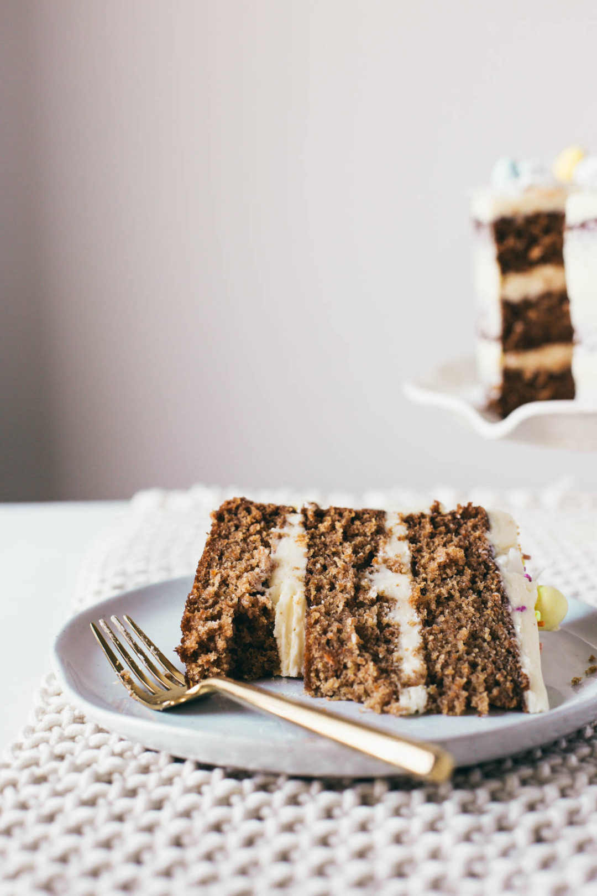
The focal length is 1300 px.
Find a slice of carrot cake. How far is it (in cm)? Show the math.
Position in the image: (368, 605)
Edges: (194, 584), (535, 627)
Apparent size = sqrt((535 - 194)**2 + (627 - 584)**2) = 344 px
Actual size ~ 12.7 cm
Distance from the camera = focal length * actual size / apparent size = 1300 * 12.7 / 344 = 48.0 cm
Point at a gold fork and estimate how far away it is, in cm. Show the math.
Position in the image: (260, 699)
Edges: (93, 631), (450, 769)
Apparent size = sqrt((450 - 93)**2 + (769 - 631)**2) = 383 px
Actual size ~ 12.0 cm
Distance from the camera = focal length * actual size / apparent size = 1300 * 12.0 / 383 = 40.7 cm
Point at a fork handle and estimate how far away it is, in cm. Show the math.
Position in the image: (341, 730)
Edges: (203, 680), (452, 770)
Apparent size = sqrt((452 - 203)**2 + (770 - 680)**2) = 265 px
Actual size ~ 8.0 cm
Distance from the camera = focal length * actual size / apparent size = 1300 * 8.0 / 265 = 39.2 cm
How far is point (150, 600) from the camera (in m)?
0.54
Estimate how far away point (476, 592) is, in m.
0.48
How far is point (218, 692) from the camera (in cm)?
44.1
